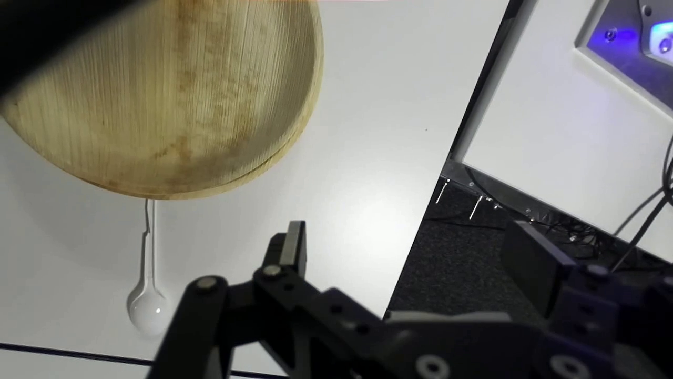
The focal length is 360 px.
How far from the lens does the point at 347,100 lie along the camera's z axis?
1.262 ft

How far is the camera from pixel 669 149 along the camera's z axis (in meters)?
0.508

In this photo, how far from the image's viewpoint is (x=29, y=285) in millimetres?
345

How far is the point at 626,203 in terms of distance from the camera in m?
0.512

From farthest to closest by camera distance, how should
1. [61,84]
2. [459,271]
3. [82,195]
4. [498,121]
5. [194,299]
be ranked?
1. [459,271]
2. [498,121]
3. [82,195]
4. [61,84]
5. [194,299]

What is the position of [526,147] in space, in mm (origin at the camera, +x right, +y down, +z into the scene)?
(241, -51, 445)

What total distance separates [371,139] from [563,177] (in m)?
0.271

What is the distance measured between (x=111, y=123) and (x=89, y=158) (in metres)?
0.034

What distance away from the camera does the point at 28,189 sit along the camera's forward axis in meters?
0.327

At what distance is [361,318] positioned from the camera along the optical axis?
87mm

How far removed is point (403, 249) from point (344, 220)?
8.9 cm

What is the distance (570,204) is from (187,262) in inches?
19.20

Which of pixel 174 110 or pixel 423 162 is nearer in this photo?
pixel 174 110

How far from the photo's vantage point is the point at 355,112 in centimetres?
39.0

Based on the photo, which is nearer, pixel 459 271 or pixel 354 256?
pixel 354 256

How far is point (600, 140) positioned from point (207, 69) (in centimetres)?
48.9

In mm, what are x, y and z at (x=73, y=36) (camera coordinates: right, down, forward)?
(-202, -120, 283)

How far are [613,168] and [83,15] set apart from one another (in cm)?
62.3

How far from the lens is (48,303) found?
0.353m

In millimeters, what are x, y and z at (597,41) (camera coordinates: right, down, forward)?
(311, -173, 421)

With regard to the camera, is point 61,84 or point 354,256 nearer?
point 61,84

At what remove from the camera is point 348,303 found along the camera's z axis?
0.093 metres

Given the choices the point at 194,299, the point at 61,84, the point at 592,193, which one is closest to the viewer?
the point at 194,299
